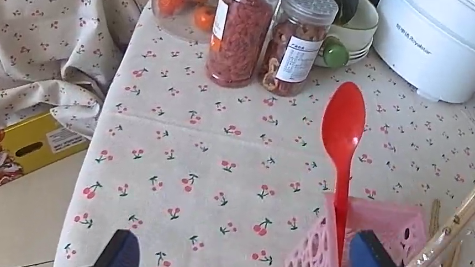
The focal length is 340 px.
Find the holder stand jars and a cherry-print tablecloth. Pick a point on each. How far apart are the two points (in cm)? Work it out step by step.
Holder stand jars: pixel (244, 22), depth ≈ 31.2 cm
Cherry-print tablecloth: pixel (203, 160), depth ≈ 31.4 cm
Offset in the image plane ≈ 13.8 cm
Depth offset = 31.4 − 31.2 = 0.2 cm
Straight-line distance = √(offset in the image plane² + depth offset²) = √(13.8² + 0.2²) = 13.8 cm
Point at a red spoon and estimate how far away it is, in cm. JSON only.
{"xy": [342, 132], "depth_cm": 18.5}
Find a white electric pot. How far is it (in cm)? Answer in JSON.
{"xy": [441, 33], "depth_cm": 37.9}
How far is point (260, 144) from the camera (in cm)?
34.1
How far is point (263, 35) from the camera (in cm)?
33.4
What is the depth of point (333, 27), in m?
0.375
